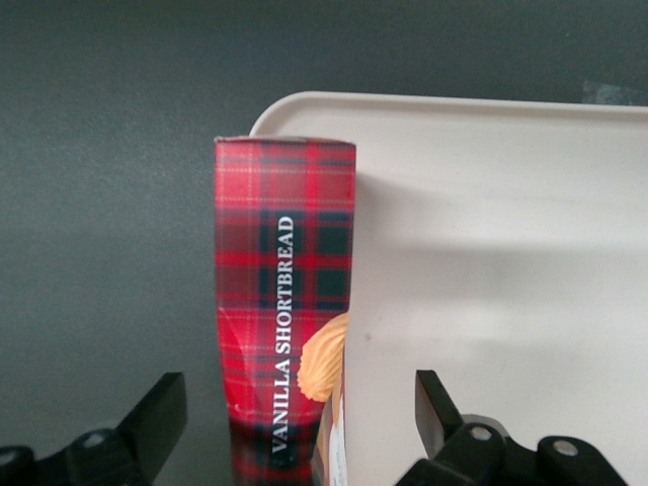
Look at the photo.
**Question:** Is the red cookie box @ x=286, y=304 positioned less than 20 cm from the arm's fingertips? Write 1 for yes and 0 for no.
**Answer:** 1

